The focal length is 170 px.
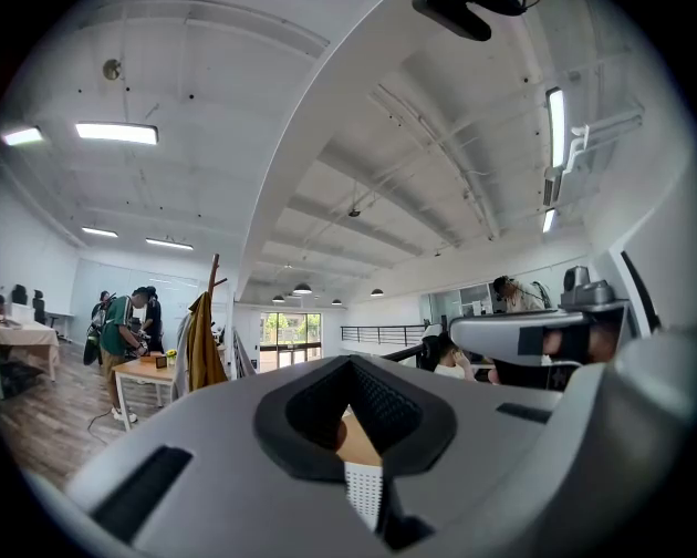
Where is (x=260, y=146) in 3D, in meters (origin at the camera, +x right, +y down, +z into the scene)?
(-1.314, -1.973, 1.917)

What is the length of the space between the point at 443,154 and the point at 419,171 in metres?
0.70

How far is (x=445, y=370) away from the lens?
1110mm

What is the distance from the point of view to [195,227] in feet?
11.03

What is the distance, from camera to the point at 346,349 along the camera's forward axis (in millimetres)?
7597

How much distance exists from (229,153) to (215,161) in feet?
1.12

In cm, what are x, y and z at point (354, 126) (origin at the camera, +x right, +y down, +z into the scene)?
(8.4, -205.2, 177.1)

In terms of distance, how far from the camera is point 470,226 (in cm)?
427.7

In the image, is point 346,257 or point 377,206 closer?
point 377,206

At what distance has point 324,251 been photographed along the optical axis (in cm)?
543.6

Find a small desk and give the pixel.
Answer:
(144, 372)

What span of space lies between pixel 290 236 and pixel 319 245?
99.7cm

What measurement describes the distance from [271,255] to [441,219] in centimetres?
541.9

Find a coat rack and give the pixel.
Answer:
(212, 274)

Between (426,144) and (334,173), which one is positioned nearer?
(426,144)

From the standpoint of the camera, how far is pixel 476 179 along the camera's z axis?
240.8cm

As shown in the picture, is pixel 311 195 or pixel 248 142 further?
pixel 311 195

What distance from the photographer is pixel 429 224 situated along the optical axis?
13.318ft

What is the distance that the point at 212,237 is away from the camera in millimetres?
4095
